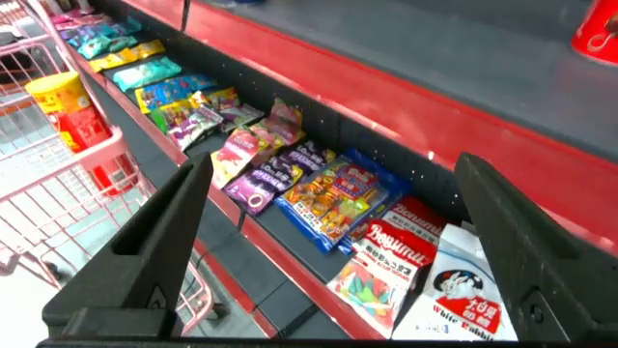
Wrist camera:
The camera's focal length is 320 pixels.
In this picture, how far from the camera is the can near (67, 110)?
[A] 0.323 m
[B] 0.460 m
B
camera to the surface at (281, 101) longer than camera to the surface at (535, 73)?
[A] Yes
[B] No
A
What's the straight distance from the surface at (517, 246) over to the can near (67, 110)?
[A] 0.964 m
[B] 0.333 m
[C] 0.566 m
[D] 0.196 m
C
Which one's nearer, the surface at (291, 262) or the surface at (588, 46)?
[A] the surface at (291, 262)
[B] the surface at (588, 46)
B
